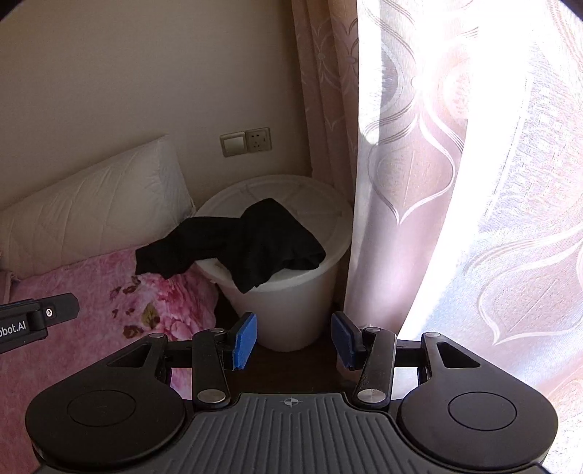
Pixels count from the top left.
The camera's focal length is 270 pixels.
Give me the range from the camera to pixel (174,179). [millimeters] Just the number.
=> 827
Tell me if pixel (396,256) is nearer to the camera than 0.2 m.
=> No.
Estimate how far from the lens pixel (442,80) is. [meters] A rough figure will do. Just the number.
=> 0.23
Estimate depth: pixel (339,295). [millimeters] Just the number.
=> 899
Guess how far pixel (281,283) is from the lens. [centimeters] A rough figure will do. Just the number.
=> 61
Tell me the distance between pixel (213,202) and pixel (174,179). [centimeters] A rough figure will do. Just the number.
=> 16
